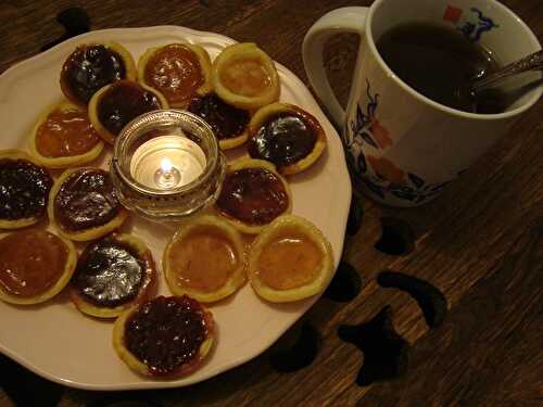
Does the tea in mug at (x=441, y=65) fall at a range of less than 300 millimetres from the camera? Yes or no?
=> no
Say how much deeper the glass candle holder at (x=167, y=165) sits than the tart pastry crust at (x=149, y=369). Measure in mm. Digits only.
=> 70
depth check: the jam tart at (x=164, y=336) vs the tea light candle at (x=167, y=162), which is farther
=> tea light candle
How far is the surface at (x=480, y=338) from where the picture was taken in mm? Digits only.
=> 438
Figure out whether the surface at (x=231, y=333) or the surface at (x=266, y=34) is nearer the camera.
=> surface at (x=231, y=333)
Give me the depth of the surface at (x=386, y=221). Measure in mm. Digits only.
=> 467
